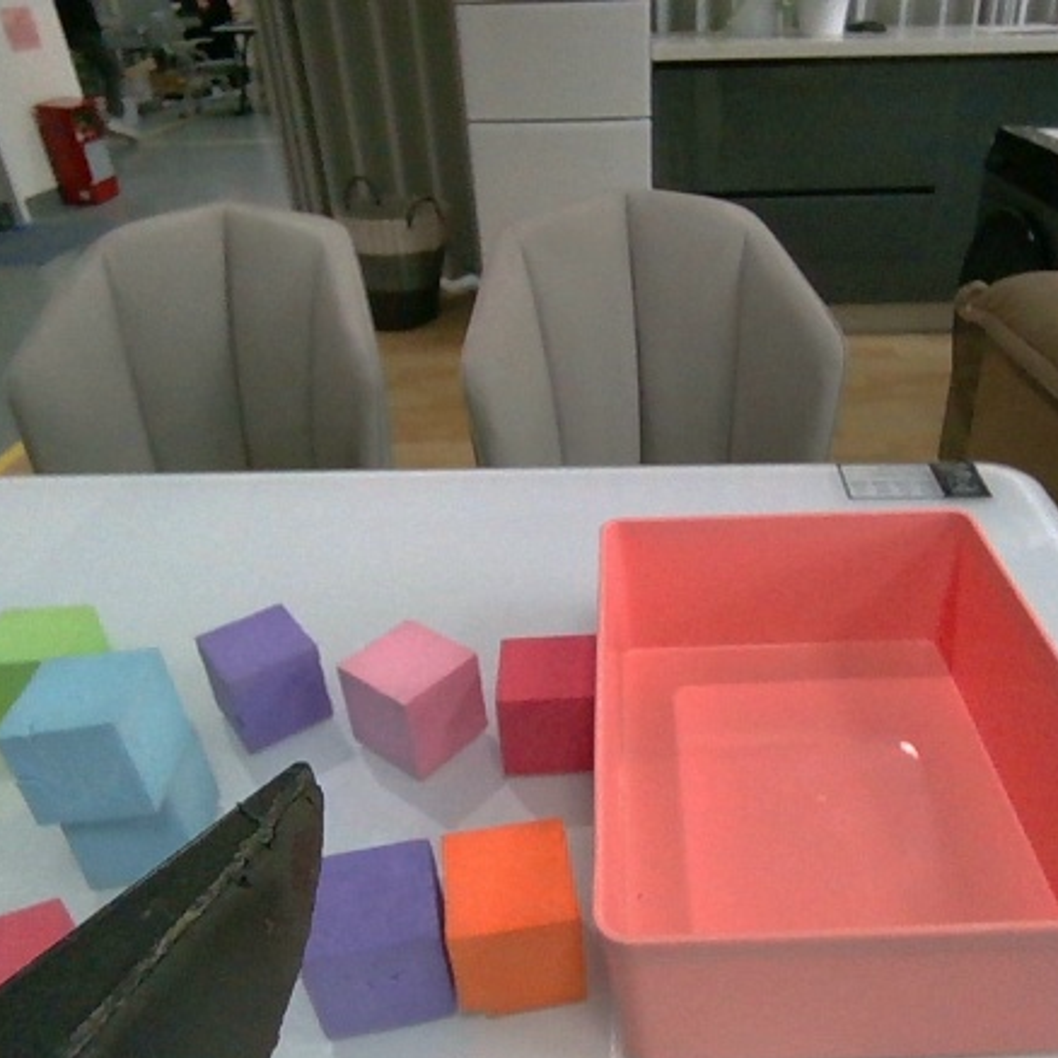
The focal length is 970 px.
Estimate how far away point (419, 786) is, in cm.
58.4
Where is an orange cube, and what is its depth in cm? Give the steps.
Pixel: (508, 880)
Opposite edges: (499, 826), (524, 1008)
Apparent size = √((524 − 499)² + (1008 − 826)²) = 184 px
Actual size ≈ 8.5 cm
Distance from the camera = focal length × actual size / apparent size = 970 × 8.5 / 184 = 44.8 cm
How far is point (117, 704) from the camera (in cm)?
46.8
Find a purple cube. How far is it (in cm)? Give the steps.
Pixel: (375, 965)
Opposite edges: (356, 850), (389, 1028)
Apparent size = √((389 − 356)² + (1028 − 850)²) = 181 px
Actual size ≈ 8.3 cm
Distance from the camera = focal length × actual size / apparent size = 970 × 8.3 / 181 = 44.5 cm
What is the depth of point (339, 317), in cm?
109.3
